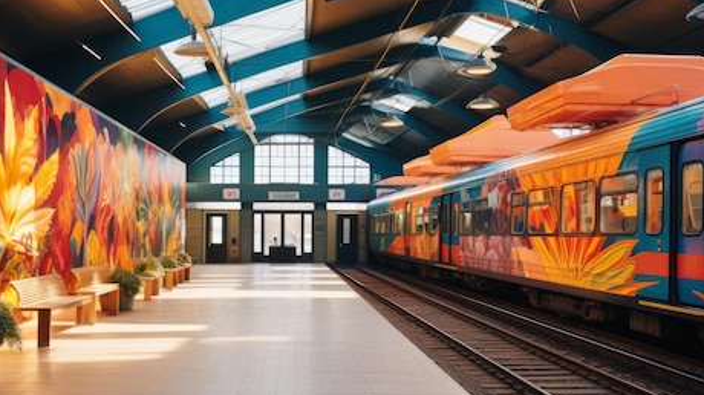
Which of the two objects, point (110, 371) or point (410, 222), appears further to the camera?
point (410, 222)

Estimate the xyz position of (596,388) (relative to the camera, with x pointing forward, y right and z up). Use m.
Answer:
(8.00, 2.28, -1.79)

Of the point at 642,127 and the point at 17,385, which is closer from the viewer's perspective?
the point at 17,385

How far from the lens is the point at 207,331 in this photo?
1146cm

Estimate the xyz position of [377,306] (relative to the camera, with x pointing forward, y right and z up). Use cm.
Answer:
(1643, 49, -214)

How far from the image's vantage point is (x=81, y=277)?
12.8 metres

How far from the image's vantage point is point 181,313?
14.0 m

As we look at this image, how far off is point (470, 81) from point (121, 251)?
1394 centimetres

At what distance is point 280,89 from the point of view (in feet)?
87.2

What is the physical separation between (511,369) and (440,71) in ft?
62.1

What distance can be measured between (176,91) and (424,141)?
16825mm

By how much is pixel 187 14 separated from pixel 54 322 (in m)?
5.17

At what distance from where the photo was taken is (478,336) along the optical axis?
12.0 meters

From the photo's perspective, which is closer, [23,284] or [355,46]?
[23,284]

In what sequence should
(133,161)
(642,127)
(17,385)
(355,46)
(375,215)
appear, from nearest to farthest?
(17,385) → (642,127) → (133,161) → (355,46) → (375,215)

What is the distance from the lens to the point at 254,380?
7.69 metres

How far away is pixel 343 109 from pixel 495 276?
1969 cm

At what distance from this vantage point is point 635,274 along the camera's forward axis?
9.72 meters

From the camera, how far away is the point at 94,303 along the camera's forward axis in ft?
40.0

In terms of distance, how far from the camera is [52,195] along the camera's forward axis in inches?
468

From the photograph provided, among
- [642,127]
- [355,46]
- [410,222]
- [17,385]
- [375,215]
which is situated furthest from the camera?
[375,215]

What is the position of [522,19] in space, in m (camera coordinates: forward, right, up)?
(19.60, 3.97, 4.16)

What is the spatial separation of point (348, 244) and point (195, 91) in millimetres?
17332
